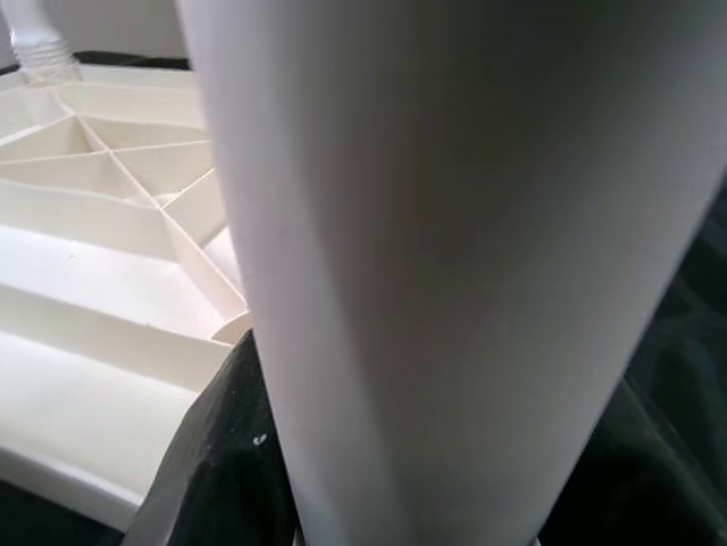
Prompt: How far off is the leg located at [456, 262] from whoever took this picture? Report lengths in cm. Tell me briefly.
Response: About 4.7 centimetres.

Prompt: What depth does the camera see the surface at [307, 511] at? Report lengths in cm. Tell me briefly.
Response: Roughly 6.1 centimetres from the viewpoint.

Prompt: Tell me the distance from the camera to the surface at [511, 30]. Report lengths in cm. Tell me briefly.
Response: Somewhere near 3.7 centimetres.

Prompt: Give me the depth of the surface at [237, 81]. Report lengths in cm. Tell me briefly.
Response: 4.4 centimetres.

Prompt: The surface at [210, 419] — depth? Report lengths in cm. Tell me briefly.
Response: About 6.1 centimetres from the camera.

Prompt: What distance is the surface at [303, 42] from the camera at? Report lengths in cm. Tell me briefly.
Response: Somewhere near 4.0 centimetres.

